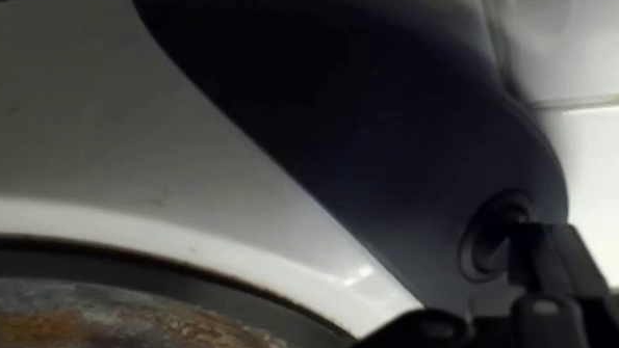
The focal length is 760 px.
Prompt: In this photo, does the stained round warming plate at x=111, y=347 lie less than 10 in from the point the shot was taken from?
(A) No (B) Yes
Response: B

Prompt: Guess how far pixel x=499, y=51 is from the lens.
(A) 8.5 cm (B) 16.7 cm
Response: B

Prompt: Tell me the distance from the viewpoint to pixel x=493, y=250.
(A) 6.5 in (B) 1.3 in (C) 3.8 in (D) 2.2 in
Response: A

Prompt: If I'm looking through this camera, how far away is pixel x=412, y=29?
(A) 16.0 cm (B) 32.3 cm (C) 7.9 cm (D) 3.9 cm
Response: A

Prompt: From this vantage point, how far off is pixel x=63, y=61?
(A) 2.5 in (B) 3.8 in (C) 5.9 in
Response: C

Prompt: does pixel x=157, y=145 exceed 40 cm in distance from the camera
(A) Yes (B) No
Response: B

